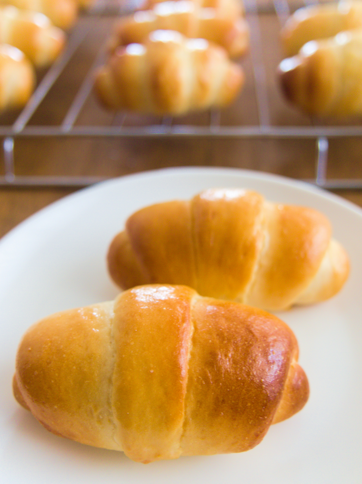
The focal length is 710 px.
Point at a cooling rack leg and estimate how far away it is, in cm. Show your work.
Position in the image: (321, 160)
Endpoints: (320, 186), (322, 136)
Size in pixels = sqrt((322 - 320)^2 + (186 - 136)^2) = 50 px
Physical size: about 2.8 cm
Distance = focal length * physical size / size in pixels = 710 * 2.8 / 50 = 39.8 cm
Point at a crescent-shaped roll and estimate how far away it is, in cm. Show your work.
Position in the image: (161, 374)
Endpoints: (16, 371), (306, 376)
Size in pixels = sqrt((306 - 16)^2 + (376 - 371)^2) = 290 px
Physical size: about 10.3 cm
Distance = focal length * physical size / size in pixels = 710 * 10.3 / 290 = 25.2 cm
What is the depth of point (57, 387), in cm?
25.2
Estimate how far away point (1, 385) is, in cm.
27.6
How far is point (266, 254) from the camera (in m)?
0.298
